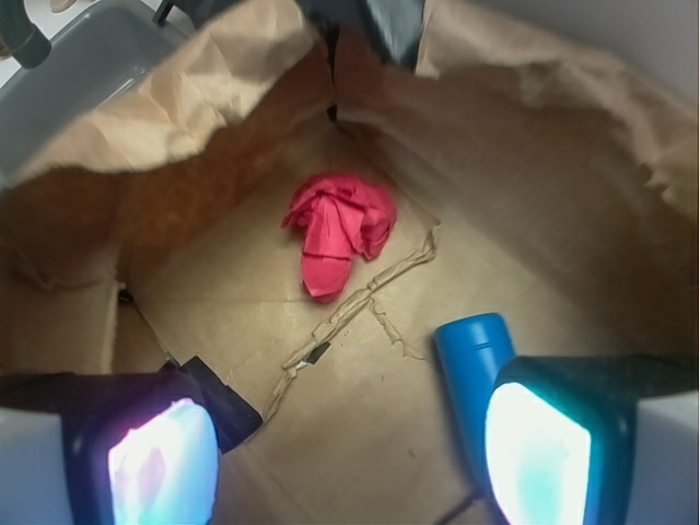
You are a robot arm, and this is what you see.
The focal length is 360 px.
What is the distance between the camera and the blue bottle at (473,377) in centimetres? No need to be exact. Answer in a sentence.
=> It's about 17 cm away.
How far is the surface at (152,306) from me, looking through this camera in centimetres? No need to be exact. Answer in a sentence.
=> That's 20 cm.
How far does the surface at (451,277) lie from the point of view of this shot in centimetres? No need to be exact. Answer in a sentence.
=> The depth is 20 cm.
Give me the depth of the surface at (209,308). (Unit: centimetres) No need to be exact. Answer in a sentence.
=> It's about 20 cm away.
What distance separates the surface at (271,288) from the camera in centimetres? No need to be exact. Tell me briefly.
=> Roughly 20 cm from the viewpoint.
